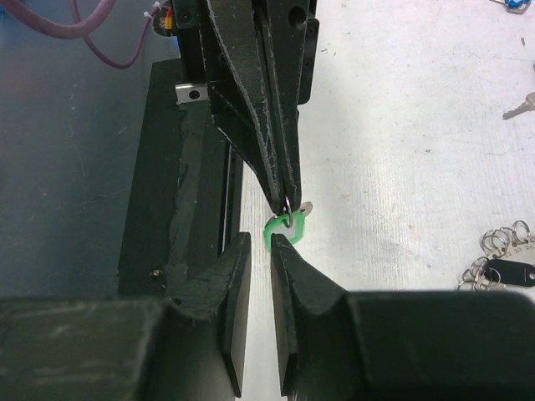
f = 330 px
- To reach the black-tagged key @ <515, 273>, does the green plastic tag @ <294, 233> need to go left or right, judging by the image?
- Right
- Does pushing the gripper 0.029 meters ahead make its fingertips overshoot the black-tagged key @ <515, 273>? Yes or no?
- No
- hey, quick one: if someone slid the green plastic tag @ <294, 233> over to the black-tagged key @ <515, 273>, would it be getting closer to the camera or farther from it?
- Farther
